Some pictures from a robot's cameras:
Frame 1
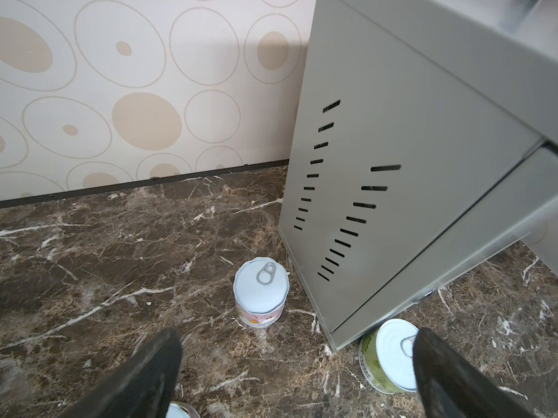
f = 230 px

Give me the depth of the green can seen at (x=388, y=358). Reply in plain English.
Roughly 277 millimeters.
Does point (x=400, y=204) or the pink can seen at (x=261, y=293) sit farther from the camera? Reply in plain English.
The pink can seen at (x=261, y=293) sits farther back.
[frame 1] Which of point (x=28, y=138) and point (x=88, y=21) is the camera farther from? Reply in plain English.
That's point (x=28, y=138).
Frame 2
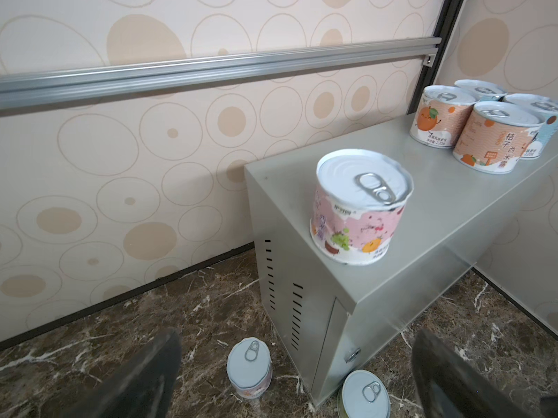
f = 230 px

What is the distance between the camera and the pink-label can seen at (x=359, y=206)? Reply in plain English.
Looks like 156 millimeters.
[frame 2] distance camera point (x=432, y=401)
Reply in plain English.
I'd estimate 77 millimeters.
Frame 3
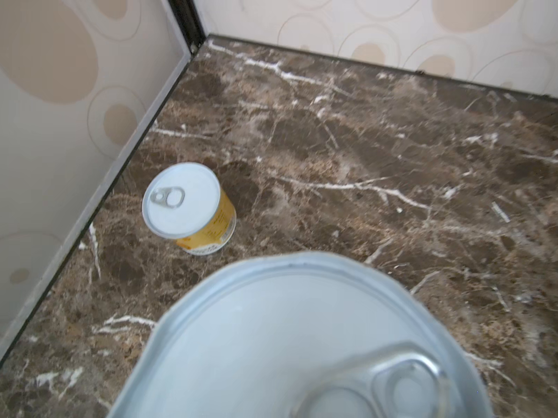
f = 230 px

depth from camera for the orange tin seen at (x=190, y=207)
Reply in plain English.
232 millimeters from the camera.
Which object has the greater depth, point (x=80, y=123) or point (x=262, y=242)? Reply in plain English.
Point (x=80, y=123), it's more distant.
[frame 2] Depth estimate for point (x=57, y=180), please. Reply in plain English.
Depth: 416 millimeters.
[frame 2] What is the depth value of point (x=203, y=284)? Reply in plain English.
Roughly 588 millimeters from the viewpoint.
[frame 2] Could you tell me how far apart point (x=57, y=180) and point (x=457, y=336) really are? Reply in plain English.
Roughly 808 millimeters in a straight line.
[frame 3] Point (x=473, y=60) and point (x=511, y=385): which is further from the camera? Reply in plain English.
That's point (x=473, y=60).
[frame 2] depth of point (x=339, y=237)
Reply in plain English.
Estimated at 180 millimeters.
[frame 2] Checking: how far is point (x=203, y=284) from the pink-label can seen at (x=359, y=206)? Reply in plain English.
Looks like 521 millimeters.
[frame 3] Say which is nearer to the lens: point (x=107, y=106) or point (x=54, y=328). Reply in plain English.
Point (x=54, y=328), I think.
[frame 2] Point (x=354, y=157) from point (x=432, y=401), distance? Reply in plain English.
About 162 millimeters.
